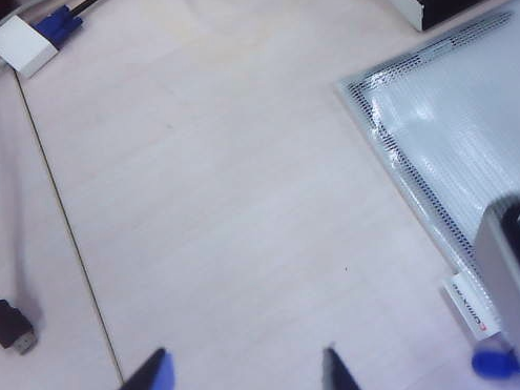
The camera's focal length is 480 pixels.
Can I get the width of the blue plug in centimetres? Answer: 3.5
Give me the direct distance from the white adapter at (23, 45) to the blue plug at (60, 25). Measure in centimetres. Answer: 3.7
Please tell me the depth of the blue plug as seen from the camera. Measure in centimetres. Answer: 44.4
